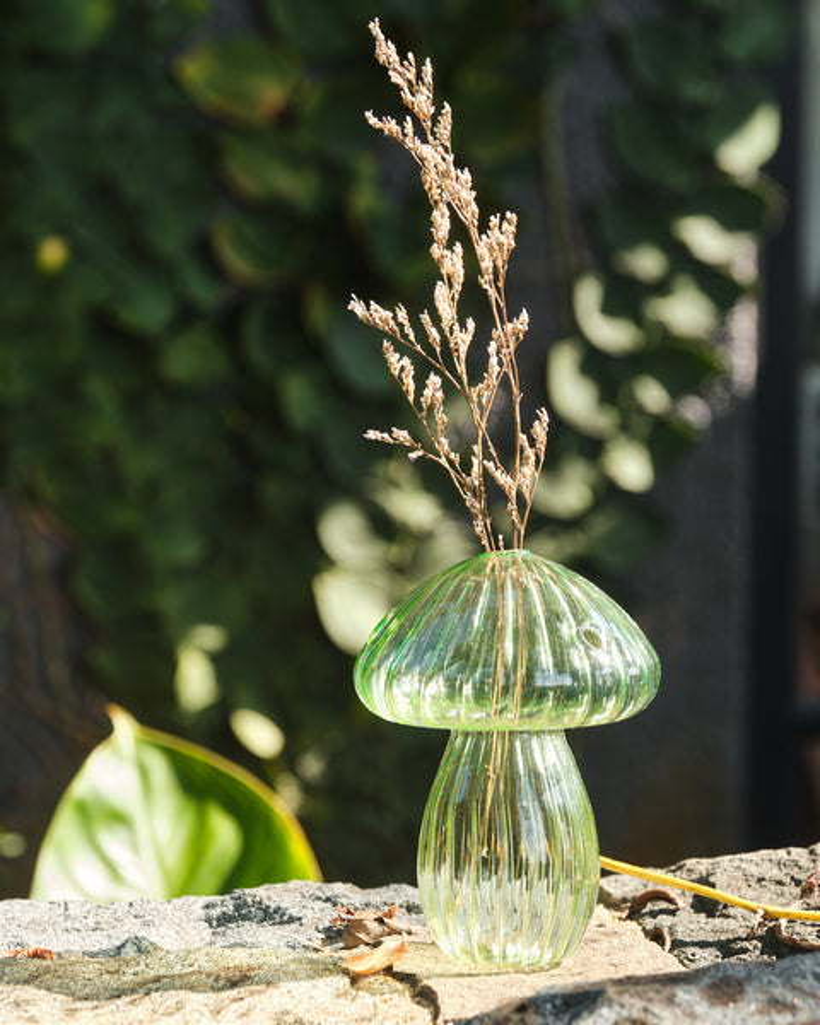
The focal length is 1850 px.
**Question:** Does the width of the glass vase @ [508, 745] exceed 6 cm? (yes/no)
**Answer:** Yes

**Question:** Does the width of the ribbed vase stem @ [508, 849] exceed 10 cm? (yes/no)
**Answer:** No

**Question:** The vase cap is bigger or the glass vase @ [508, 745] is bigger?
**Answer:** The glass vase

**Question:** If you measured straight from the vase cap @ [508, 651] to the dried flower stem @ [448, 318] with a ruler, what would you get?
**Answer:** 10.9 cm

